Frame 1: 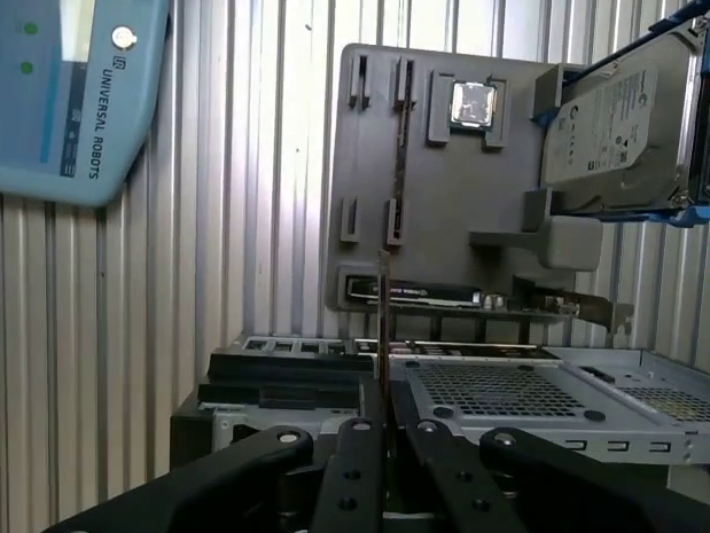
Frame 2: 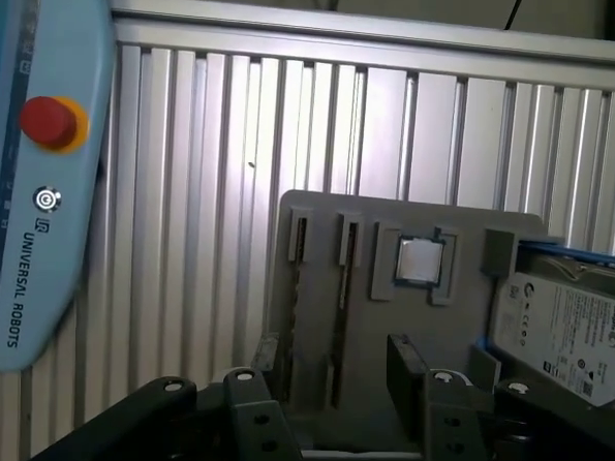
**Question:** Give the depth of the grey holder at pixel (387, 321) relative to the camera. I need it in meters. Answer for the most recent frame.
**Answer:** 0.315 metres

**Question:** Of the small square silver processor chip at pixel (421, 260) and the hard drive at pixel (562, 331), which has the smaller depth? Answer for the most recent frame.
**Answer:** the hard drive

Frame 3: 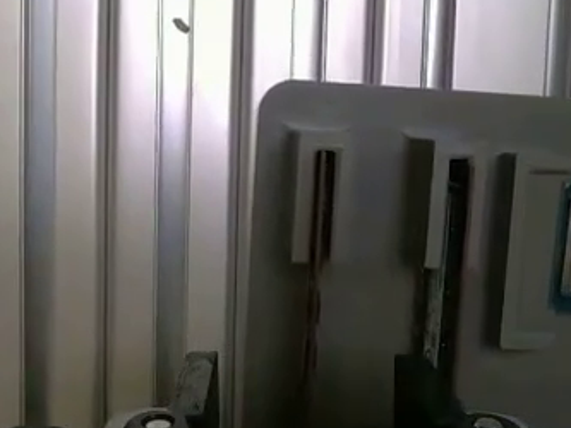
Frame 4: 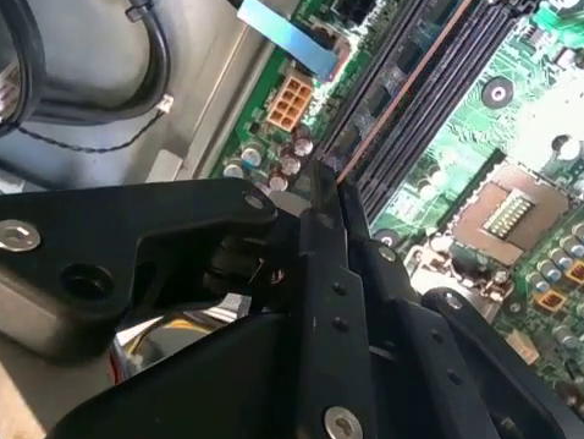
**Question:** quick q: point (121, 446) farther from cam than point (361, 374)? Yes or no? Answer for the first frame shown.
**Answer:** yes

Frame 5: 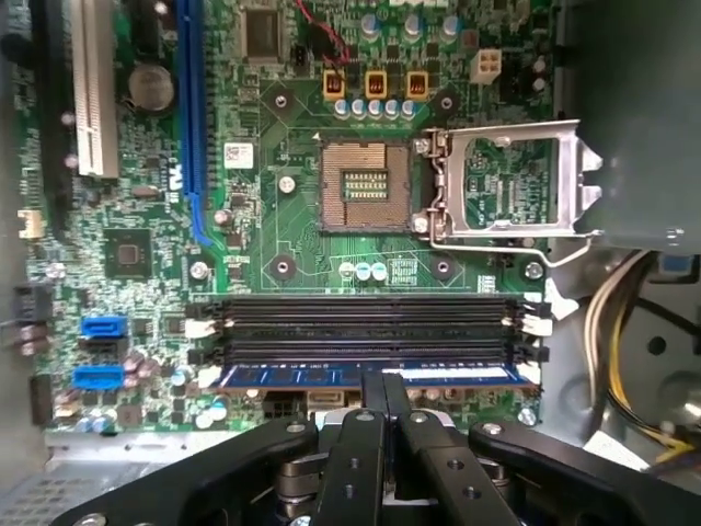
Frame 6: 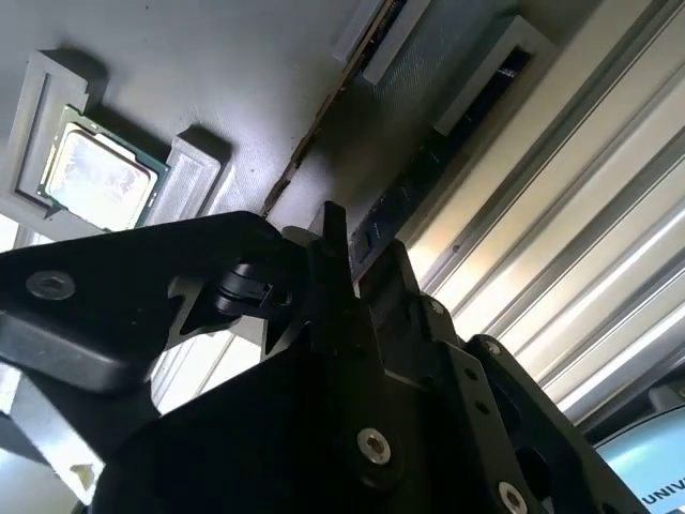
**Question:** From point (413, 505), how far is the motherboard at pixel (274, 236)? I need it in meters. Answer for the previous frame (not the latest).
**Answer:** 0.141 metres

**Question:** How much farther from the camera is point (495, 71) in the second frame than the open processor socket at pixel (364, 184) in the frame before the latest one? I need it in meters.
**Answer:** 0.115 metres

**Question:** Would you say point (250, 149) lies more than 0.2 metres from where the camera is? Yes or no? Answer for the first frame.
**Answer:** yes

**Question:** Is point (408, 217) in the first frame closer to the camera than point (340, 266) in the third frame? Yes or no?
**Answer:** no

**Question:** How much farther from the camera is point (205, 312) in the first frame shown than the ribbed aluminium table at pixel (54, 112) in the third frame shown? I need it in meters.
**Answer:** 0.175 metres

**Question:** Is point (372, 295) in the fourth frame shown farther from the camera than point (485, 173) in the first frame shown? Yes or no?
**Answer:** no

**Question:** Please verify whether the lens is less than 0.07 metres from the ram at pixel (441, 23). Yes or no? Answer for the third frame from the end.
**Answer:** no

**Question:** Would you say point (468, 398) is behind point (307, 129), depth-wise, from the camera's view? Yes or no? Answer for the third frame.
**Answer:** yes

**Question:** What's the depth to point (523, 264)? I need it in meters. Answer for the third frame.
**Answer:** 0.200 metres

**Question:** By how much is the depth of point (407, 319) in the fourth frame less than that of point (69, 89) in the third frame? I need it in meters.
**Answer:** 0.104 metres

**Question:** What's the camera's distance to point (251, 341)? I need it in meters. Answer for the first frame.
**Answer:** 0.355 metres

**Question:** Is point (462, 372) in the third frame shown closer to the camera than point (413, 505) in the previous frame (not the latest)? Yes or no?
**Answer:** no

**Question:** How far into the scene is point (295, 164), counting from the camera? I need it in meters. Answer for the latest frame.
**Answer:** 0.152 metres

